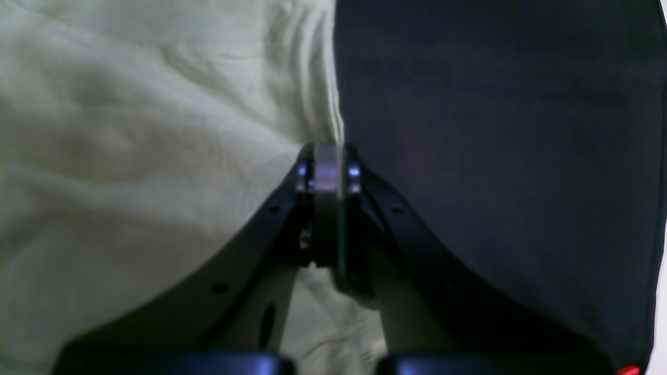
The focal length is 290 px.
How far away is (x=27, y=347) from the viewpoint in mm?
145

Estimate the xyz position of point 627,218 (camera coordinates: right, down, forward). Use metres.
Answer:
(0.209, 0.022, 0.201)

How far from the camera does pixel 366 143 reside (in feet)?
0.578

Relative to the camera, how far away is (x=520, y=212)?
19.1 cm

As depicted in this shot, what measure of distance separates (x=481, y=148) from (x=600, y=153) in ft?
0.289

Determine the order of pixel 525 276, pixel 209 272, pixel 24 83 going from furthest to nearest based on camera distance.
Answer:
pixel 525 276 → pixel 24 83 → pixel 209 272

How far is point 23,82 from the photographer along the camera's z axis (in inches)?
5.57

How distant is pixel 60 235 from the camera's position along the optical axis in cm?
14.5

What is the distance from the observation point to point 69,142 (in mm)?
143

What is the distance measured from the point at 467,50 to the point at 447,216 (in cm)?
10.7

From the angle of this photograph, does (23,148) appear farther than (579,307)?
No

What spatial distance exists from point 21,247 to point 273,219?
0.523ft

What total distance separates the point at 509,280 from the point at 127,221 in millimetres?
236

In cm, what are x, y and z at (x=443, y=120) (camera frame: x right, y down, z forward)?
(6.9, -4.3, 18.1)

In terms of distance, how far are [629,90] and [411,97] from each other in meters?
0.156

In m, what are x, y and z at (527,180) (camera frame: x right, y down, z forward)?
(0.129, -0.005, 0.190)

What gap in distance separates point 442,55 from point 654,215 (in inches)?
7.71

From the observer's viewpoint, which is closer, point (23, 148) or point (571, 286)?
point (23, 148)

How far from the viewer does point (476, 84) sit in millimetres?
182

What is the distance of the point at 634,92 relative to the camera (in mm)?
193

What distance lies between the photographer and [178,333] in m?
0.047

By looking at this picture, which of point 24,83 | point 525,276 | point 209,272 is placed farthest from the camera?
point 525,276
